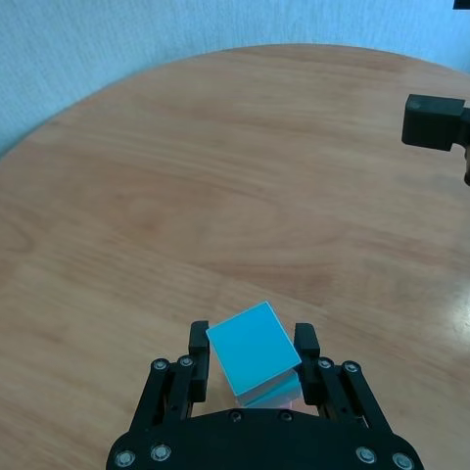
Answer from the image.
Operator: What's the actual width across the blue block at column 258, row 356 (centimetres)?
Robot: 2.9 centimeters.
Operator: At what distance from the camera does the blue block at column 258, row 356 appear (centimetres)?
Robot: 15.1 centimeters.
